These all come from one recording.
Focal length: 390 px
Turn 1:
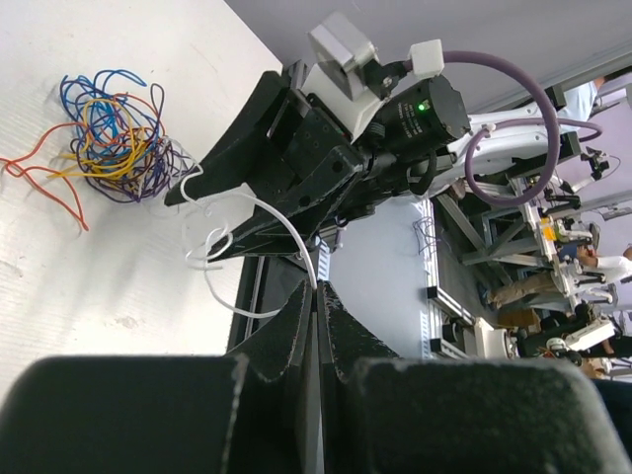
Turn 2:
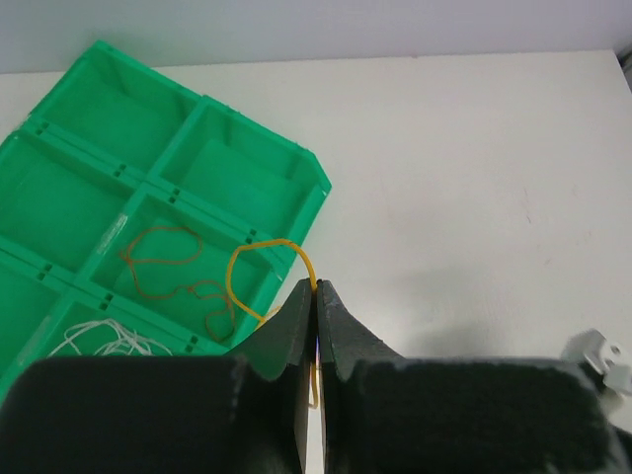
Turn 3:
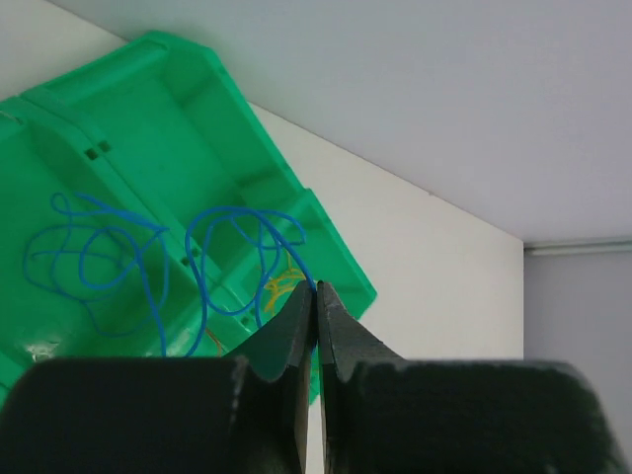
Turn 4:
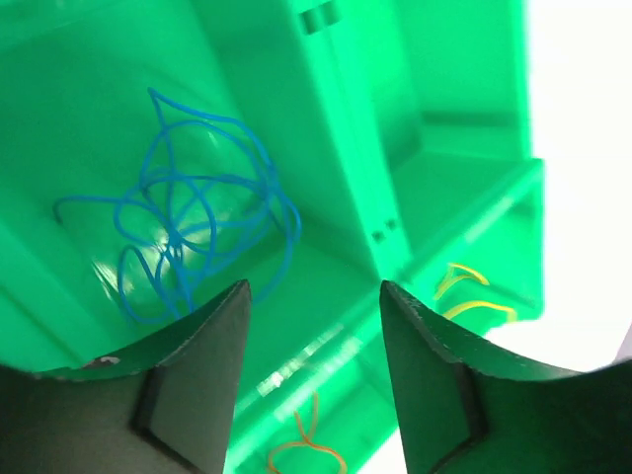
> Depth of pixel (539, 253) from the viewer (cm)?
27.1
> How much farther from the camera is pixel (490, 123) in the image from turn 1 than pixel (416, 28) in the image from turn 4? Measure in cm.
20.7
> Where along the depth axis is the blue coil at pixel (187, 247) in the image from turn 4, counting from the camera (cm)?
20.5
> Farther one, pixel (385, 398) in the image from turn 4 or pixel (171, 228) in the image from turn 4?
pixel (385, 398) in the image from turn 4
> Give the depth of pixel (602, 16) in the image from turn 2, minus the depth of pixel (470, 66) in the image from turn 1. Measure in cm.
-11.6
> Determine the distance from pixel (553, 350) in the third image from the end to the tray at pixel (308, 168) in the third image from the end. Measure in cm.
41.1
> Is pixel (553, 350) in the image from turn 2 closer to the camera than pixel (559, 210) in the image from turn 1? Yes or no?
yes
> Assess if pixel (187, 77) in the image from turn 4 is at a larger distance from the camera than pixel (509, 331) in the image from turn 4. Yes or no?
no
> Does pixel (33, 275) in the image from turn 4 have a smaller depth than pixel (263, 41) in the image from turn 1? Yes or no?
yes
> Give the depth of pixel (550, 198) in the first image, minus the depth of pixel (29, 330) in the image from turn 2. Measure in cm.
276.9
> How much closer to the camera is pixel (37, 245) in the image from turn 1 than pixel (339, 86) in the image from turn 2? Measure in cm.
25.9
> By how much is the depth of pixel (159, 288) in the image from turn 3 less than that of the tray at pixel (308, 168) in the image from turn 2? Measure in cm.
15.6
